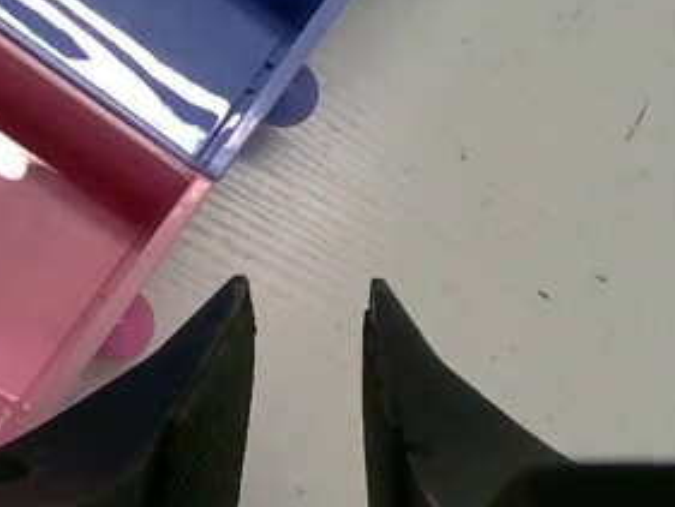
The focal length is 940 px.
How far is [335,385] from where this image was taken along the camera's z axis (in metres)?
0.286

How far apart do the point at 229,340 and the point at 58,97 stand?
0.345ft

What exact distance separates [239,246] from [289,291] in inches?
0.80

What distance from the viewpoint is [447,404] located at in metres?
0.096

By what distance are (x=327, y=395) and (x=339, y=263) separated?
40mm

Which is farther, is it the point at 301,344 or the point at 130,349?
the point at 301,344

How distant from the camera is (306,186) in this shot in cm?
28.6

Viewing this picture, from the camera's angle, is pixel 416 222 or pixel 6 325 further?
pixel 416 222

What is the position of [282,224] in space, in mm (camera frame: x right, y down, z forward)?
(-17, -9, 284)

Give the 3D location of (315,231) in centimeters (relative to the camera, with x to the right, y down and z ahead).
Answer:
(-0.7, -0.7, 28.6)

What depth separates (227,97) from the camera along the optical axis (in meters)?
0.278

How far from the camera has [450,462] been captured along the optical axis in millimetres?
81

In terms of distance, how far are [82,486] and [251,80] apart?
0.218 metres

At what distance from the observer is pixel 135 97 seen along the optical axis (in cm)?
27.1

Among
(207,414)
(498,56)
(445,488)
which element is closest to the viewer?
(445,488)

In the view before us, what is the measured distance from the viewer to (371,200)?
29.1 cm

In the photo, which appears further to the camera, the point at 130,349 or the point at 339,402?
the point at 339,402

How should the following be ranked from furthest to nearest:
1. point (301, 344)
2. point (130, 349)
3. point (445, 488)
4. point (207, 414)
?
point (301, 344)
point (130, 349)
point (207, 414)
point (445, 488)

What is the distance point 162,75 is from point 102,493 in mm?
218

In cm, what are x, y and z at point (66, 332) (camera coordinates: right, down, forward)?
(-7.6, 2.2, 26.4)

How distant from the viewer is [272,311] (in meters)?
0.282

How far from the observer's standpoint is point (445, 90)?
0.982 ft

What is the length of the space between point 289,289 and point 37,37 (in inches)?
4.05
